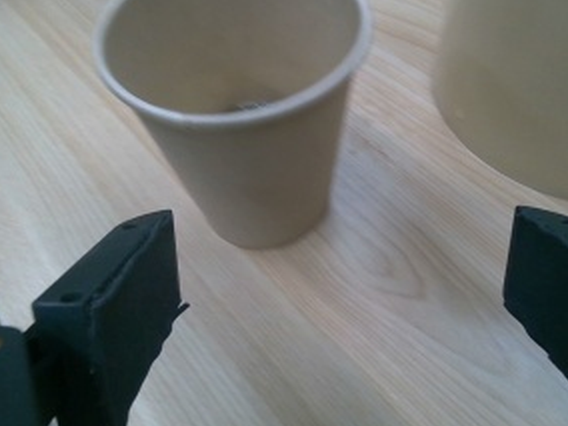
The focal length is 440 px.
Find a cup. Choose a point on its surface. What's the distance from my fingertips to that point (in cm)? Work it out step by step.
Where the fingertips would meet: at (339, 233), depth ≈ 11.2 cm
Cup: at (233, 37), depth ≈ 15.6 cm
Forward = object depth - fingertip depth = 15.6 - 11.2 = 4.4 cm
Right of the fingertips ≈ -3.5 cm
Down from the fingertips ≈ -6.7 cm
Total distance = sqrt(forward^2 + right^2 + down^2) = sqrt(4.4^2 + (-3.5)^2 + (-6.7)^2) = 8.7 cm
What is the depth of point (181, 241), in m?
0.172
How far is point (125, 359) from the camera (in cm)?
7.1
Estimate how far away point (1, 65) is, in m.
0.234
